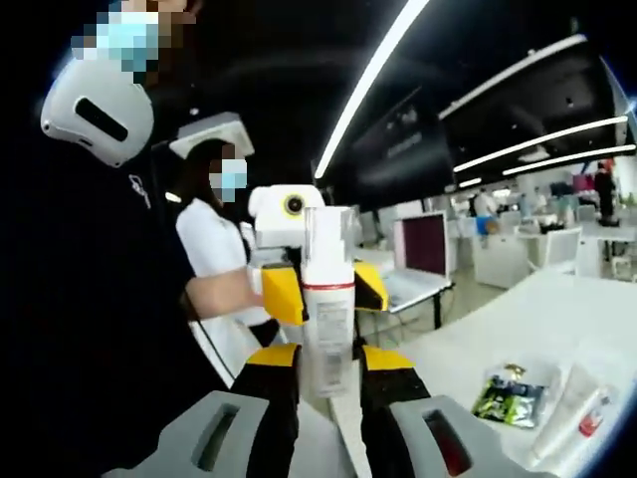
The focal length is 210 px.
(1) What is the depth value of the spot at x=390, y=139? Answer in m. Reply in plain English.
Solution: By my estimate, the spot at x=390, y=139 is 0.714 meters from the camera.
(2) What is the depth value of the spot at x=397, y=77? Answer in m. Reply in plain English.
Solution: By my estimate, the spot at x=397, y=77 is 1.830 meters from the camera.
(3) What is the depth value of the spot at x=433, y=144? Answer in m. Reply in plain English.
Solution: By my estimate, the spot at x=433, y=144 is 0.508 meters from the camera.
